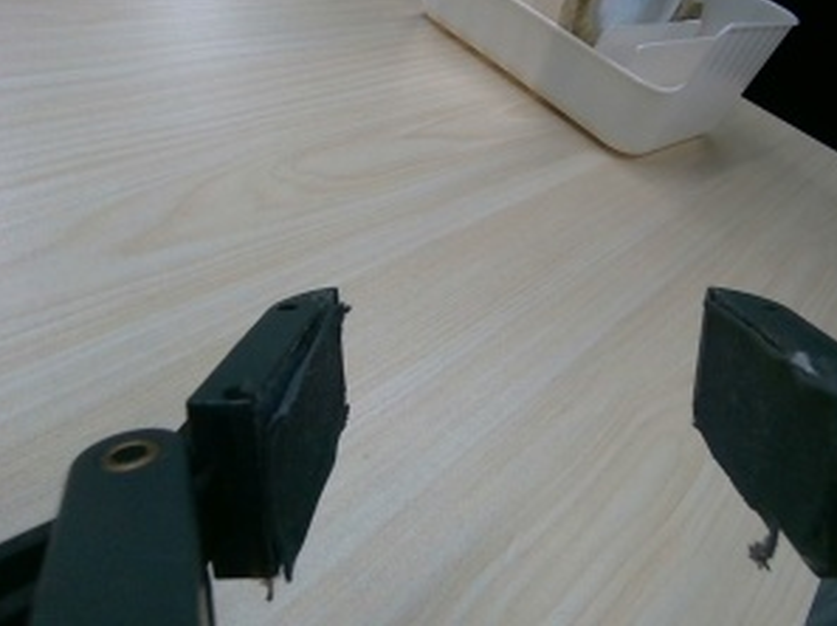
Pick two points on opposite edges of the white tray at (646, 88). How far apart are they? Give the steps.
Physical size ≈ 20.6 cm
Opposite edges: (451, 33), (756, 72)
Size in the image = √((756 − 451)² + (72 − 33)²) = 307 px
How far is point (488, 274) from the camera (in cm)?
26.7
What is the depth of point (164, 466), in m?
0.063
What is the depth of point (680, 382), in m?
0.254
